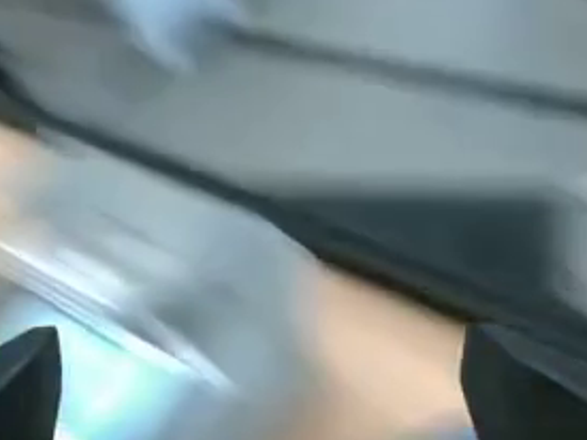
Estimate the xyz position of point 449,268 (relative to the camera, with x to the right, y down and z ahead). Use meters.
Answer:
(0.072, 0.023, 0.342)

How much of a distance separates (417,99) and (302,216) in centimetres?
150.3

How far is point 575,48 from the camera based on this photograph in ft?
5.96

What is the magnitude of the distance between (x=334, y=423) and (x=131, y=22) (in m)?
2.11

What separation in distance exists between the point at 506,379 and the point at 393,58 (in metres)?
1.93

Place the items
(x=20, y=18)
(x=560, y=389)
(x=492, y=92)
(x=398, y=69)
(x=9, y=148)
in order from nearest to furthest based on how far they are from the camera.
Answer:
(x=560, y=389)
(x=9, y=148)
(x=492, y=92)
(x=398, y=69)
(x=20, y=18)

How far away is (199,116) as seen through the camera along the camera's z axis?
78.64 inches

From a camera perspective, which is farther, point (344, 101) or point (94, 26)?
point (94, 26)

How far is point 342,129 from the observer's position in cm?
180.5

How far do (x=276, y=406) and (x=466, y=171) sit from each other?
1362 mm

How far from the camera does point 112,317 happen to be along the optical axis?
0.33 m

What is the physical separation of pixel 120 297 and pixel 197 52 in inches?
79.78

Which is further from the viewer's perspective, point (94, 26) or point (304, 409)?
point (94, 26)

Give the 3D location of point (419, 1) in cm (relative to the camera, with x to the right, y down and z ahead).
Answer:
(36.3, -65.0, 213.4)

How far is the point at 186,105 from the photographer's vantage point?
2.05 metres

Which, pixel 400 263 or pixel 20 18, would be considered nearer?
pixel 400 263

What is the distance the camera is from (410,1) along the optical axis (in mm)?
2143

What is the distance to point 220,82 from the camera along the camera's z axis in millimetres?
2097

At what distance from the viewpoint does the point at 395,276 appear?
0.35 meters

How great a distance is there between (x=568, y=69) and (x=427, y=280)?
1588mm

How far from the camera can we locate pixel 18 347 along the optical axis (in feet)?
0.30

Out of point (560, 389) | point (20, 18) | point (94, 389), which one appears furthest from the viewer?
point (20, 18)

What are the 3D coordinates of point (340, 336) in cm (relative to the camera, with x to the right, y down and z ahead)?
(2.2, 5.8, 34.9)
